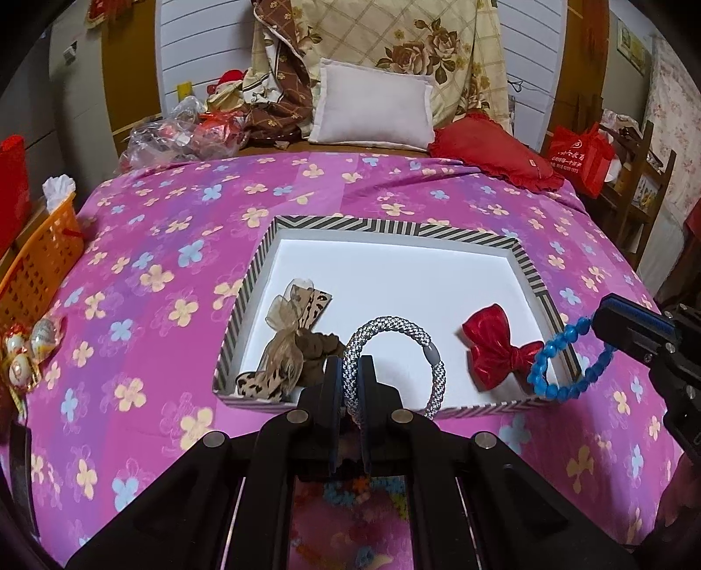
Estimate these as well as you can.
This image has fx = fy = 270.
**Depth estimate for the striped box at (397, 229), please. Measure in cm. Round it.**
The striped box at (397, 229) sits about 32 cm away.

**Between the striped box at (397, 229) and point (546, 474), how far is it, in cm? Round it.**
approx 32 cm

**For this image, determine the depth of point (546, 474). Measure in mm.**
It's about 151 mm away.

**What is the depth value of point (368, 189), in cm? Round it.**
The depth is 42 cm.

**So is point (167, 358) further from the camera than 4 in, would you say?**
yes

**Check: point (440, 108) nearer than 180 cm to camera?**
yes

